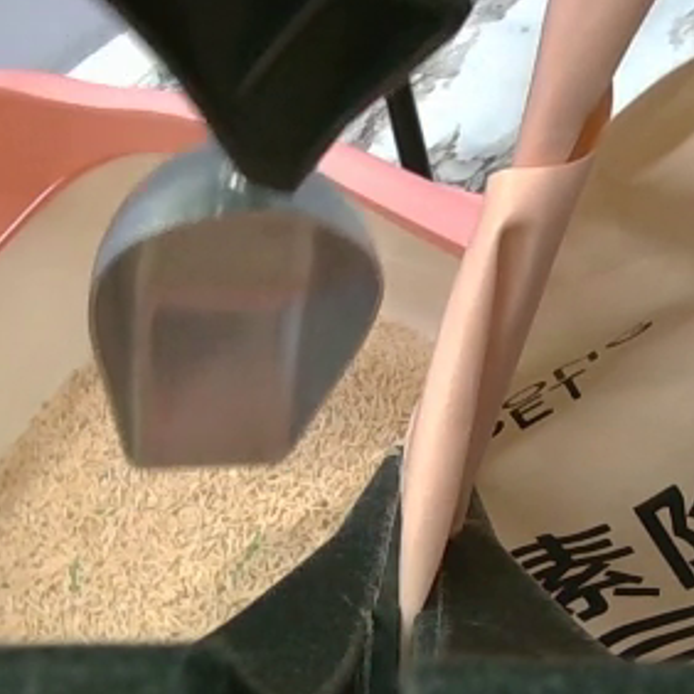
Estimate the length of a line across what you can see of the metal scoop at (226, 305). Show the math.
True size ~ 7.8 cm
Endpoints: (92, 305), (377, 305)
Size in the image = 377 - 92 = 285 px
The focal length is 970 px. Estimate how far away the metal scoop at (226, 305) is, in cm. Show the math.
Depth = focal length * true size / size in the image = 970 * 7.8 / 285 = 26.5 cm
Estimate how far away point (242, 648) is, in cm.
7.7
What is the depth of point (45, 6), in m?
0.653
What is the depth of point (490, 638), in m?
0.081
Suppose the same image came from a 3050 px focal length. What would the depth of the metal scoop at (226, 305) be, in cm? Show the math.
Depth = focal length * true size / size in the image = 3050 * 7.8 / 285 = 83.5 cm
